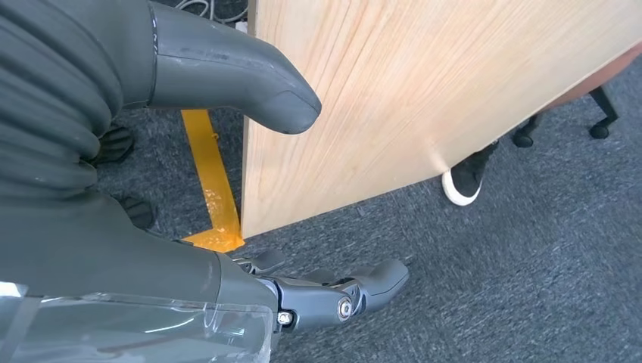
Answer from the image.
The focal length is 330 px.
- Where along the depth axis is point (269, 203), counting from the camera? In centimetres, please.
= 62.7
- Along the viewing direction, how far away is point (375, 188)? In centimetres, please.
= 89.9
- Is point (349, 116) nearer to the point the photo was taken from than point (431, 246)? (yes/no)
= yes
- Is point (515, 275) out past 210 cm from the camera? (yes/no)
= no
- Checking: how far is point (330, 227) from my camera right now? In centimetres, please.
= 93.6
- quick q: point (555, 249) under 50 cm from the cam? (yes/no)
= no
- what is distance between point (555, 249) and point (330, 227)
In centimetres, please.
= 82.7
